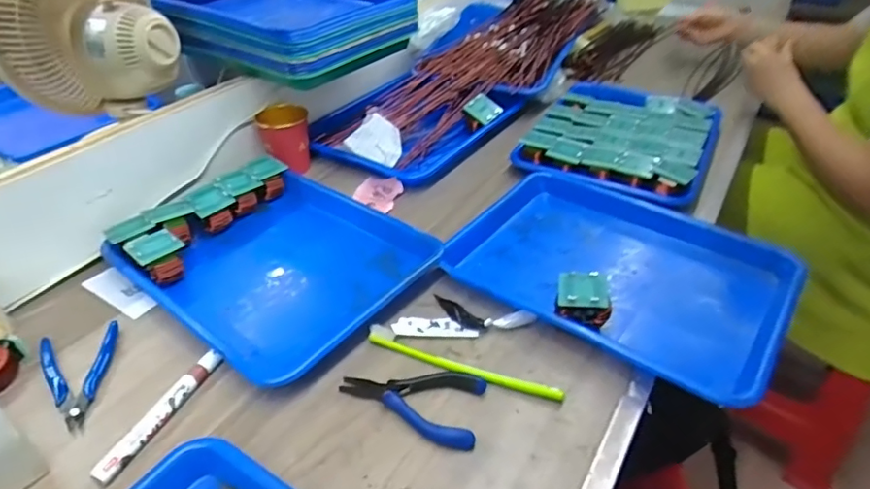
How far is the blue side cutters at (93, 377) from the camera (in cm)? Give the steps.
Edges: (115, 320), (70, 431)
True size parallel to the image plane ≈ 10.8 cm
Apparent size = √((115 − 70)² + (431 − 320)²) = 120 px
Focal length ≈ 550 px
Distance from the camera = focal length × true size / apparent size = 550 × 10.8 / 120 = 49.5 cm
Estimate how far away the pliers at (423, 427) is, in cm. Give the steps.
Edges: (339, 386), (474, 446)
True size parallel to the image plane ≈ 12.6 cm
Apparent size = √((474 − 339)² + (446 − 386)²) = 148 px
Distance from the camera = focal length × true size / apparent size = 550 × 12.6 / 148 = 46.8 cm
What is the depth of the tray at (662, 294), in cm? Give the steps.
Edges: (448, 240), (776, 362)
True size parallel to the image plane ≈ 38.5 cm
Apparent size = √((776 − 448)² + (362 − 240)²) = 350 px
Distance from the camera = focal length × true size / apparent size = 550 × 38.5 / 350 = 60.5 cm
